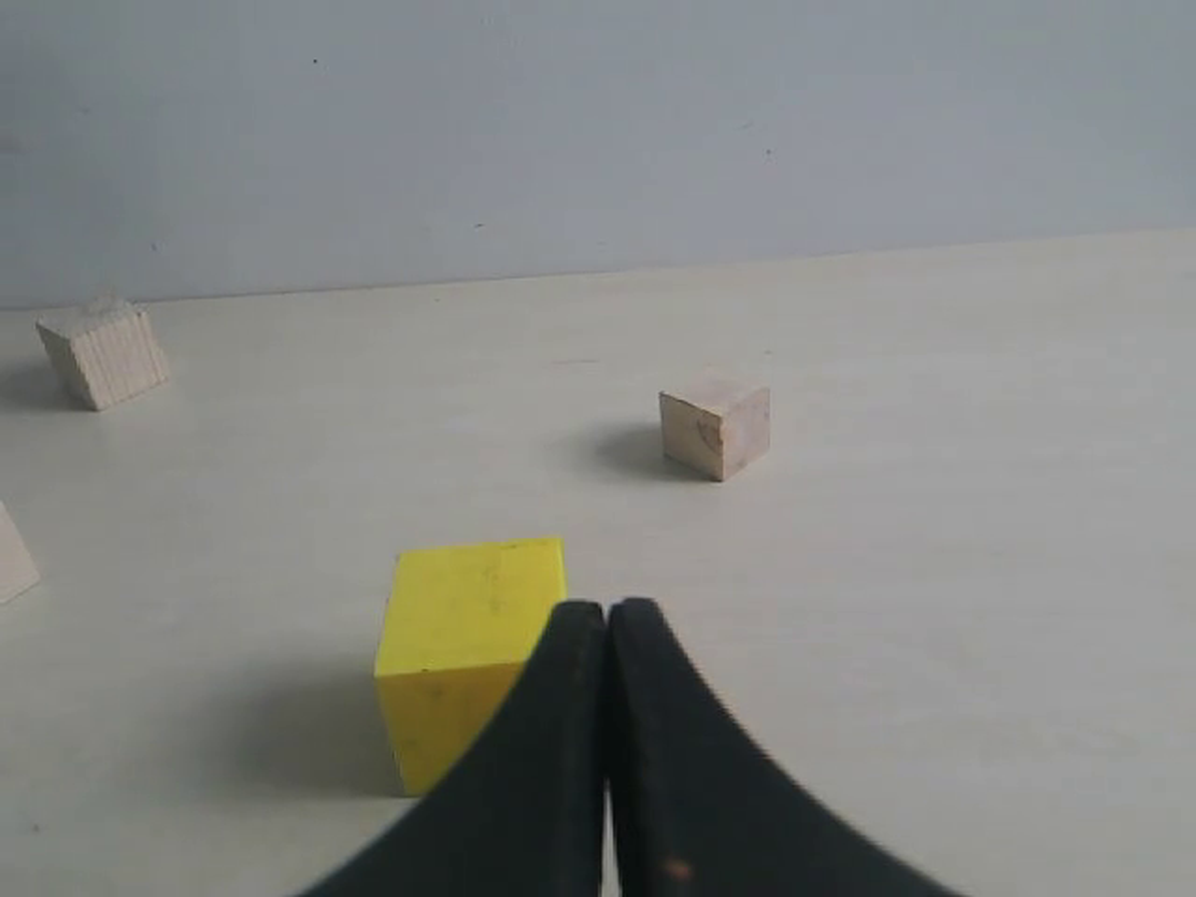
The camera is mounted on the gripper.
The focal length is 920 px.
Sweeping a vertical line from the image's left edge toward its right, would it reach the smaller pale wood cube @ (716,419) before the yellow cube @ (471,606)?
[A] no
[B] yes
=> [A] no
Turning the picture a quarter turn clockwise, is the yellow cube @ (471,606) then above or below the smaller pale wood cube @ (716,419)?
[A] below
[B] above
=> [B] above
